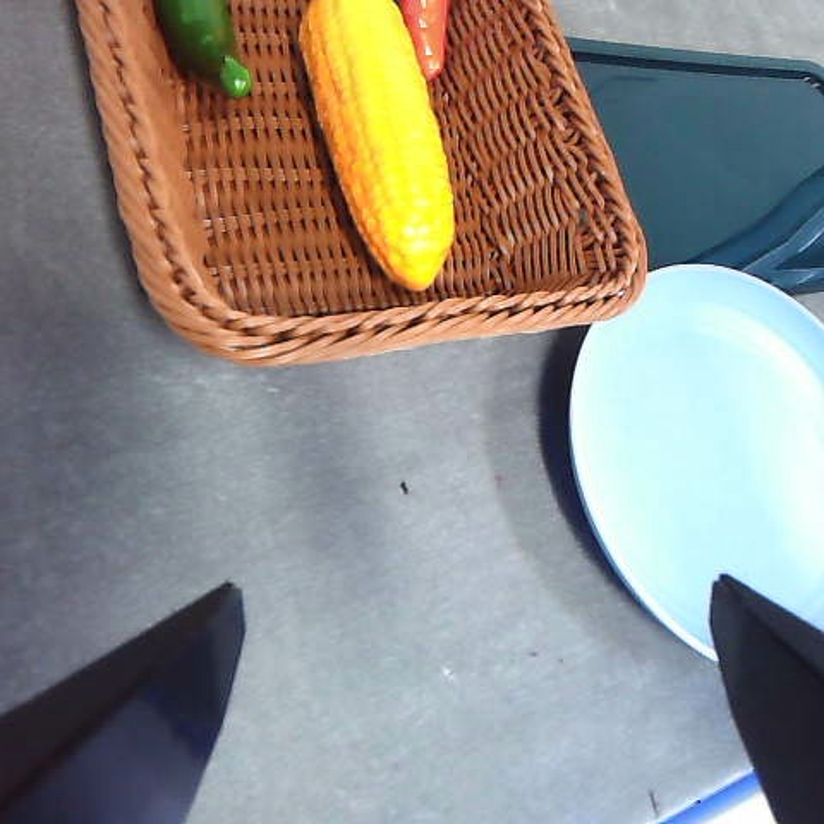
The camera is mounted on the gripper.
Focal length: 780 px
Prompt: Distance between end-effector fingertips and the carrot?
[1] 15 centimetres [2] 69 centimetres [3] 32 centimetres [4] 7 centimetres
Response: 3

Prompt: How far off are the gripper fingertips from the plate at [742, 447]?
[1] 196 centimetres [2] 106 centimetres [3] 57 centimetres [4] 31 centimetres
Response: 4

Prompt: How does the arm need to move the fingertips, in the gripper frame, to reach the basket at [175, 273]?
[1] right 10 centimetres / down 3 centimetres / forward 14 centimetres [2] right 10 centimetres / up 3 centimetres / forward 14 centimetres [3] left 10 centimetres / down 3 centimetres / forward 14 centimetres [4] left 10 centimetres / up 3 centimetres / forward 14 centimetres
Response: 4

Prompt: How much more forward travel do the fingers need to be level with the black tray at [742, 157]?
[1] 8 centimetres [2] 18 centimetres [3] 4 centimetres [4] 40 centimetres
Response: 4

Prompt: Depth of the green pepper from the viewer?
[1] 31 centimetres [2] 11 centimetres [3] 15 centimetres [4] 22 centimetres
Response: 1

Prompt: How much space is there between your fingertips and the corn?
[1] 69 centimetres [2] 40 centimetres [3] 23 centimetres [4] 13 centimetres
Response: 3

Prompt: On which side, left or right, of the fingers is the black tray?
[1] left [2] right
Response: 2

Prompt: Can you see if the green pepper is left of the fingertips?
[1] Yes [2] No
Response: 1

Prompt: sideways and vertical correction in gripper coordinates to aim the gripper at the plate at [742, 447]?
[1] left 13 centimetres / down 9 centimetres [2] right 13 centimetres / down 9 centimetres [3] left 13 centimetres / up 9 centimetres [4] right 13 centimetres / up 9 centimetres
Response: 2

